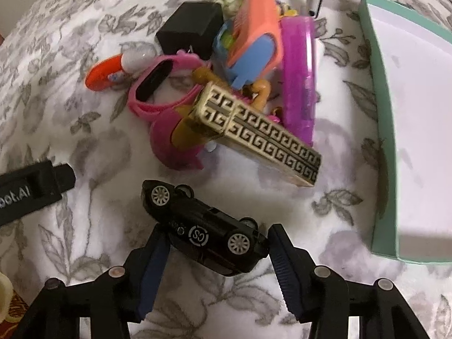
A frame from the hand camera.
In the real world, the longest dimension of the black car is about 67 mm.
